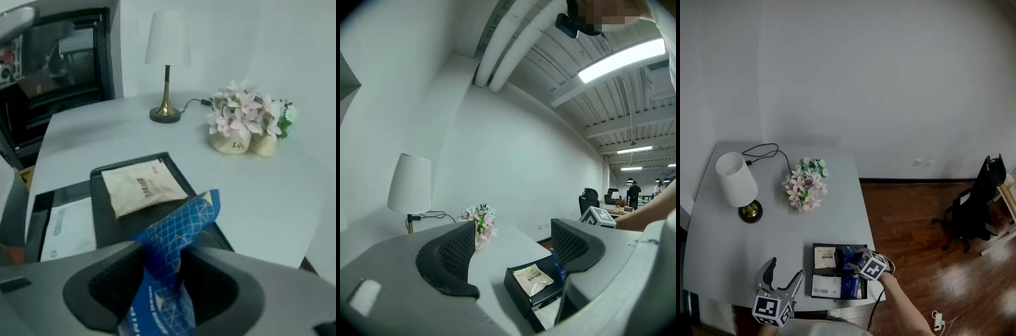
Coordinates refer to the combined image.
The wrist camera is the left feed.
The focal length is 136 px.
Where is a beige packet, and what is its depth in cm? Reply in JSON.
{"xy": [140, 187], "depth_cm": 18.0}
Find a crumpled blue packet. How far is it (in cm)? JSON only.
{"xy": [177, 246], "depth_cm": 9.2}
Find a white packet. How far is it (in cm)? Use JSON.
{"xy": [70, 228], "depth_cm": 18.0}
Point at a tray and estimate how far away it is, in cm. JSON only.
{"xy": [107, 224], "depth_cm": 15.1}
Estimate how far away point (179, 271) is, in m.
0.091
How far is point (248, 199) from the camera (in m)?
0.271
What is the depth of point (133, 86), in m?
0.709
